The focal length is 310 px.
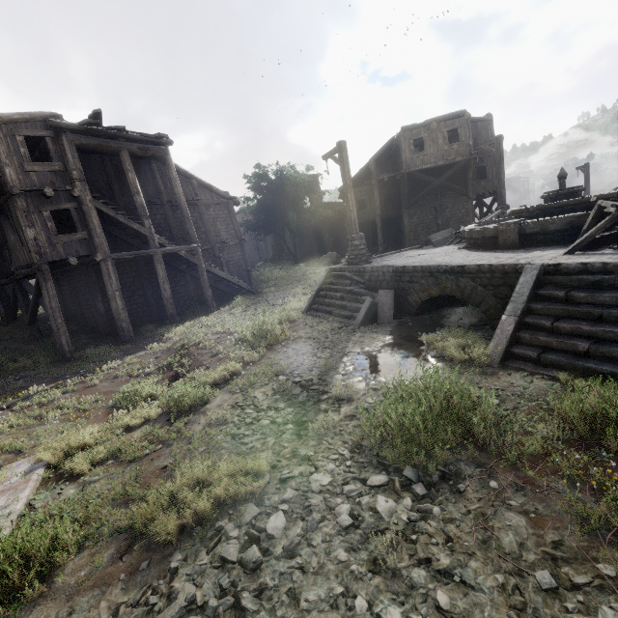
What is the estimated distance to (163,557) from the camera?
3.23 m

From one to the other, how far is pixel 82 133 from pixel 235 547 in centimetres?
1766

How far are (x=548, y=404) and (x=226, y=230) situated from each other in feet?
67.7

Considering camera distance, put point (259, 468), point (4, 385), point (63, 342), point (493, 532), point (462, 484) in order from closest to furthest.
point (493, 532) < point (462, 484) < point (259, 468) < point (4, 385) < point (63, 342)

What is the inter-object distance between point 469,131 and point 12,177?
25858 millimetres

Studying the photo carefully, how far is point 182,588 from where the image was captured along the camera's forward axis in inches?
113

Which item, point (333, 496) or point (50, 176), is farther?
point (50, 176)

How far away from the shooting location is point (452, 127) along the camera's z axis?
864 inches

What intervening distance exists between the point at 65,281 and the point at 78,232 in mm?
5983

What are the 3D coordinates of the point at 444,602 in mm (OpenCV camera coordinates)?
(1055, 2278, 2402)

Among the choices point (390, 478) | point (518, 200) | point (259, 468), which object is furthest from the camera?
point (518, 200)

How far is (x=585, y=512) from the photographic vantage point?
2879mm

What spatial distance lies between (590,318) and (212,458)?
21.2 feet

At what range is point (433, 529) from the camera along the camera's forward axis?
9.80 ft

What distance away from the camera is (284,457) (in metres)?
4.40

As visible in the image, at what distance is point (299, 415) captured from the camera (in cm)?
538

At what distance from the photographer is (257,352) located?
9016mm

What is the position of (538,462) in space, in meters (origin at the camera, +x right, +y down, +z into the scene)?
(2.61, 1.74, 3.52)

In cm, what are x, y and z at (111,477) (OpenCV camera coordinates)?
(-300, 256, 470)

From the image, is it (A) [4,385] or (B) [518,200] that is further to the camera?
(B) [518,200]

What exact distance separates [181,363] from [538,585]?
404 inches

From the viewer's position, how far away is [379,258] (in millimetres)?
14078
